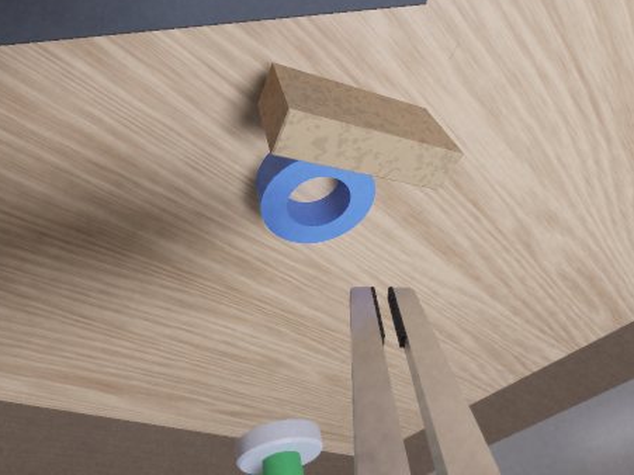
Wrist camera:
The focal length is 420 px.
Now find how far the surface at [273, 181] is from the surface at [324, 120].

50 mm

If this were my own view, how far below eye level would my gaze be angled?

42°

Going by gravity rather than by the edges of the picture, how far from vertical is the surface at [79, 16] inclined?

90°

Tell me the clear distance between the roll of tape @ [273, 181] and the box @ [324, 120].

5 mm

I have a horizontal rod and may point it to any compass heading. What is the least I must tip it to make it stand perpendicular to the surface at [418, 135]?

1°

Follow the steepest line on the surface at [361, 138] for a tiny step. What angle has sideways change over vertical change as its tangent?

89°

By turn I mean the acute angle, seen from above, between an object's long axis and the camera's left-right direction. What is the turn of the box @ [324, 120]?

23°

